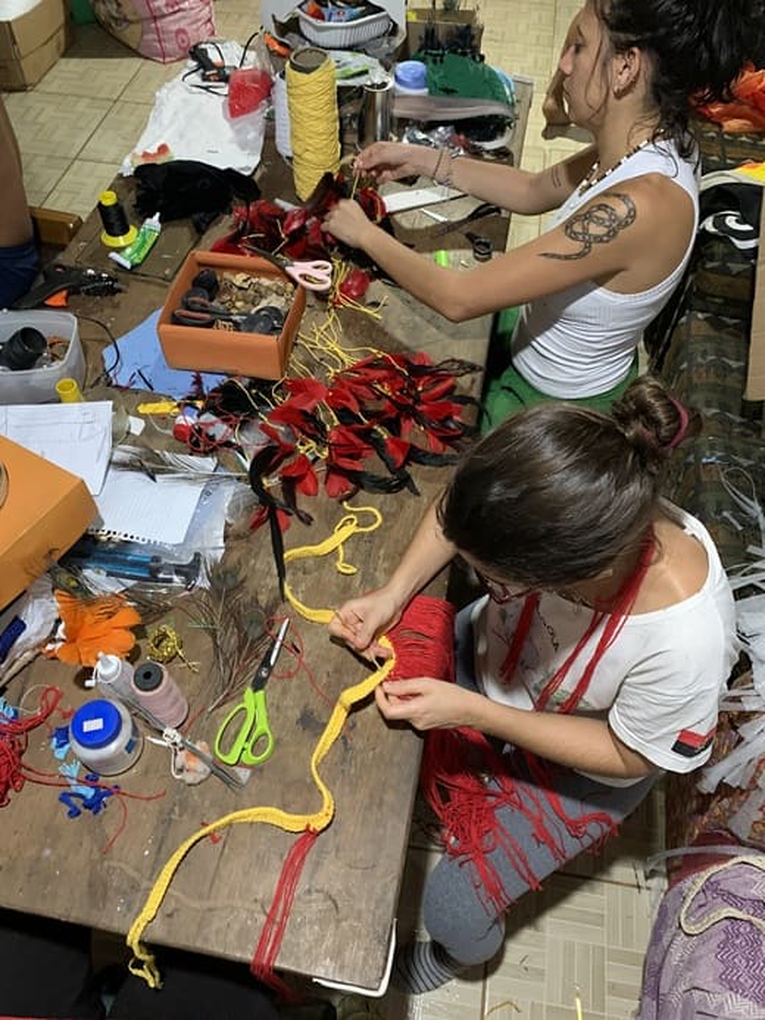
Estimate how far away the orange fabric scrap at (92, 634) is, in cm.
113.2
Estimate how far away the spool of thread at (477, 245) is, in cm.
171.9
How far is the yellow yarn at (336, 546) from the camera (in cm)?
124.3
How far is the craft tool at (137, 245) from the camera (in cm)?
168.1
